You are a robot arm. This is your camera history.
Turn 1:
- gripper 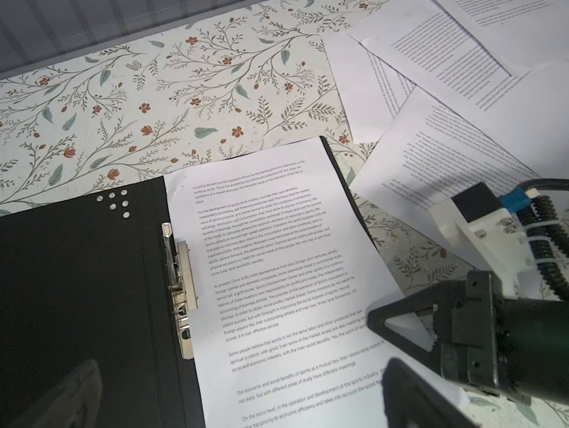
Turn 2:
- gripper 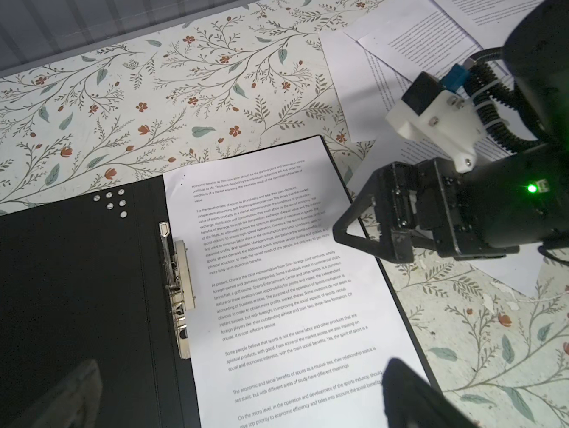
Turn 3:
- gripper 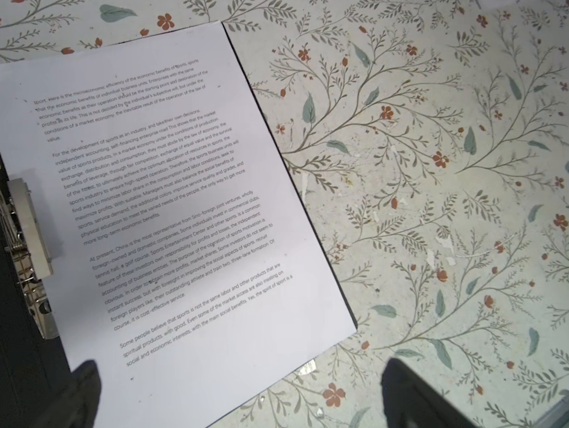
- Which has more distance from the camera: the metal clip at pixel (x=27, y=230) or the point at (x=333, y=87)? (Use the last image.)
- the point at (x=333, y=87)
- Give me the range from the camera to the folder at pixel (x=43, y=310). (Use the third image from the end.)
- 266 mm
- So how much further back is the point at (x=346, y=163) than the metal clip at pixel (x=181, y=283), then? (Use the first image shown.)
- 96 mm
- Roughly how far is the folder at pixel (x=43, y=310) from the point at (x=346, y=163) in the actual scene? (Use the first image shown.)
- 382 mm
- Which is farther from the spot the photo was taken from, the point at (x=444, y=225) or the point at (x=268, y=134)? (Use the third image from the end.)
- the point at (x=268, y=134)
